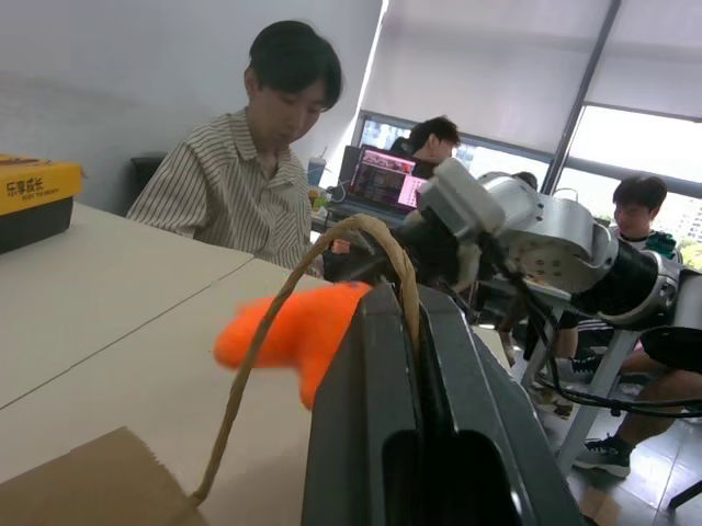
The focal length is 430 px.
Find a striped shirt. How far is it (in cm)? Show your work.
Pixel: (211, 194)
Edges: (166, 158), (309, 202)
Apparent span = √((309 − 166)² + (202 − 158)²) = 150 px
Actual span ≈ 35.2 cm
Distance from the camera = focal length × actual span / apparent span = 430 × 35.2 / 150 = 100.9 cm
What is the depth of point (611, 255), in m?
0.334
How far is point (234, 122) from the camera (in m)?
0.937
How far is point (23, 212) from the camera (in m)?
0.546
